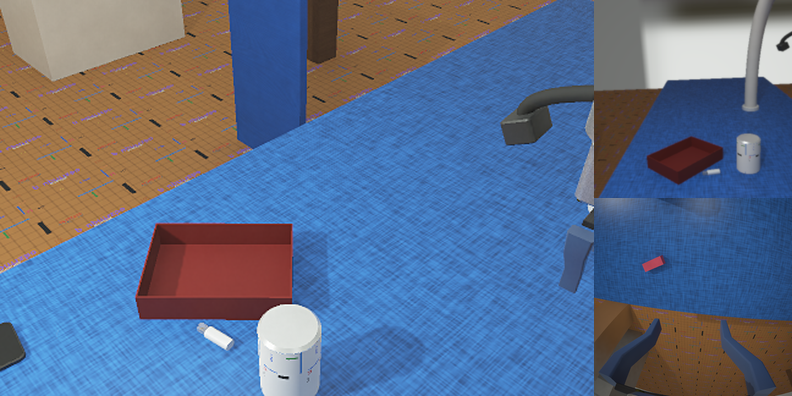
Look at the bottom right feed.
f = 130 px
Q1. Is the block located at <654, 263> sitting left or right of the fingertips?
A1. left

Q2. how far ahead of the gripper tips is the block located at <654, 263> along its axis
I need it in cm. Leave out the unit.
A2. 25.3

